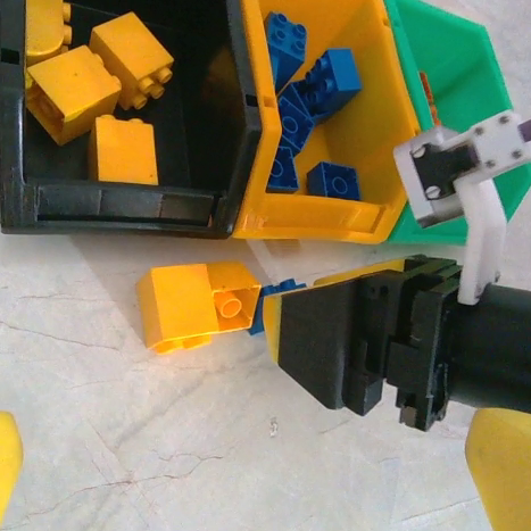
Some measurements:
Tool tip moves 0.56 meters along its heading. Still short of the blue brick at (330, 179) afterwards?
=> no
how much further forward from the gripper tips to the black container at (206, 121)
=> ~21.0 centimeters
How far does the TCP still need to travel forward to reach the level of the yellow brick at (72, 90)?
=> ~18.5 centimeters
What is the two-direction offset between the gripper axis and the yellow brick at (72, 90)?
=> 8.9 centimeters to the left, 5.2 centimeters up
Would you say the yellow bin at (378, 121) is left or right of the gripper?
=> right
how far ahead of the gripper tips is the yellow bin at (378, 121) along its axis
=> ~25.3 centimeters
